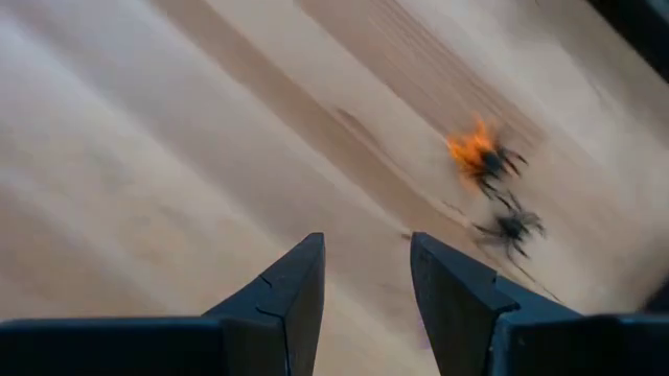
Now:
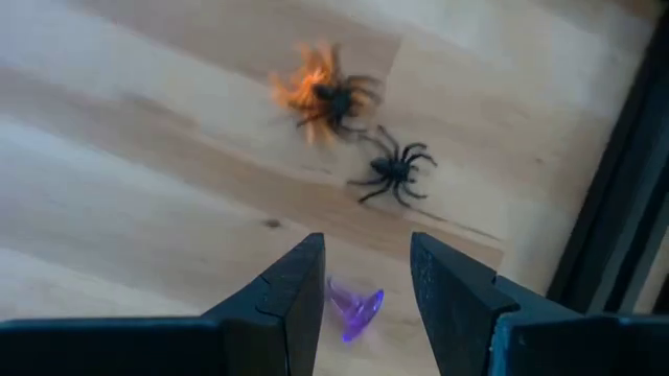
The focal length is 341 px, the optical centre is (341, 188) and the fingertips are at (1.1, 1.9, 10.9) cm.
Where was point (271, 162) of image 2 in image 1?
[423, 189]
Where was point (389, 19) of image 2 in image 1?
[547, 118]
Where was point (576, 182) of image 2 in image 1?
[643, 283]
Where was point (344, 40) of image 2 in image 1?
[510, 124]
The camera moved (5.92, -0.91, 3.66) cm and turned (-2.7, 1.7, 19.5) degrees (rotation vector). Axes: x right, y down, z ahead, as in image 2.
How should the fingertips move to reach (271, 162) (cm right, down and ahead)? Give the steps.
Match in image 1: (423, 189)
Lens distortion: small
Without the rotation = (423, 189) rotated by (2.7, -1.7, -19.5) degrees = (406, 148)
Parallax in x = 406 − 271 = 135 px
Pixels from centre = 406 − 341 = 65 px
Depth = (focal length × move right − pixels from centre × move ahead) / parallax = (341 × 5.92 − 65 × 3.66) / 135 = (2018.72 − 237.9) / 135 = 1780.82 / 135 = 13.2 cm
Right of the camera = (x − centre x) × depth / focal length = (271 − 341) × 13.2 / 341 = -2.7 cm
Down from the camera = (y − centre y) × depth / focal length = (162 − 188) × 13.2 / 341 = -1.0 cm
Offset = (right, down, depth) − fingertips = (-2.7, -1.0, 13.2) − (1.1, 1.9, 10.9) = (-3.8, -2.9, 2.3) cm
Would the fingertips close on that exact spot? no
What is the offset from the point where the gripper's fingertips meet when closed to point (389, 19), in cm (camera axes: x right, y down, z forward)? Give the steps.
Match in image 1: (547, 118)
Lens distortion: small
Without the rotation = (547, 118) rotated by (2.7, -1.7, -19.5) degrees = (499, 39)
Parallax in x = 499 − 389 = 110 px
Pixels from centre = 499 − 341 = 158 px
Depth = (focal length × move right − pixels from centre × move ahead) / parallax = (341 × 5.92 − 158 × 3.66) / 110 = (2018.72 − 578.28) / 110 = 1440.44 / 110 = 13.1 cm
Right of the camera = (x − centre x) × depth / focal length = (389 − 341) × 13.1 / 341 = 1.8 cm
Down from the camera = (y − centre y) × depth / focal length = (19 − 188) × 13.1 / 341 = -6.5 cm
Offset = (right, down, depth) − fingertips = (1.8, -6.5, 13.1) − (1.1, 1.9, 10.9) = (0.7, -8.4, 2.2) cm
Would the fingertips close on that exact spot? no
